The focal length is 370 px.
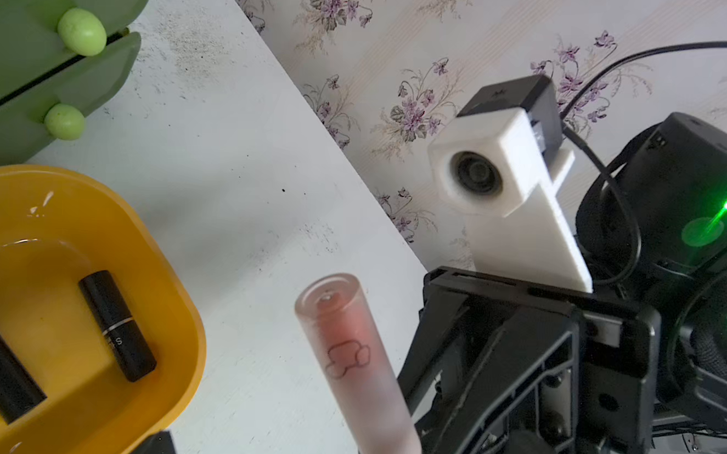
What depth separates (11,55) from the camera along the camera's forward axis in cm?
19.2

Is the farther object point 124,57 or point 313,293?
point 124,57

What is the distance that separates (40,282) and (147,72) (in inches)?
9.58

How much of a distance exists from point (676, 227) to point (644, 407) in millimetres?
83

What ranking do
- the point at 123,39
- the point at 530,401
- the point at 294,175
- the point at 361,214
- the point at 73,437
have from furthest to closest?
the point at 361,214, the point at 294,175, the point at 123,39, the point at 73,437, the point at 530,401

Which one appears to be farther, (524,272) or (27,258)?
(27,258)

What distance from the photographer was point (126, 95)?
36.1 cm

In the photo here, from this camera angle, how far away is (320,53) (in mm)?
632

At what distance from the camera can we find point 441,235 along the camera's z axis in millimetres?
669

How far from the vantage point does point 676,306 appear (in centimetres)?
18.8

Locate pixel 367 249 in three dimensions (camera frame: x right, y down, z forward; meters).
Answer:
(0.005, 0.032, 0.533)

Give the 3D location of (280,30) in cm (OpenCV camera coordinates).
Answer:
(-14.4, -31.4, 64.4)

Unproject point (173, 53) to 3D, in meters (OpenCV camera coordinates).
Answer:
(-0.222, -0.189, 0.433)

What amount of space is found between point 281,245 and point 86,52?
9.49 inches

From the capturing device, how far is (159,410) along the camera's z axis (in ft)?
0.685

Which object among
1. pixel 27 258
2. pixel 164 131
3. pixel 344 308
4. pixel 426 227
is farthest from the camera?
pixel 426 227

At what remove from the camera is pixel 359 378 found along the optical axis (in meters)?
0.092

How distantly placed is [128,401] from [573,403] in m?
0.263

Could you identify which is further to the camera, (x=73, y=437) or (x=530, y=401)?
(x=73, y=437)

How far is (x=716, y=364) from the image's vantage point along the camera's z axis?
19.2cm

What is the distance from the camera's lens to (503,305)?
154mm

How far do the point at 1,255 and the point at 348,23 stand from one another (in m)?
0.530

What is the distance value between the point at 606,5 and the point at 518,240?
47.5cm
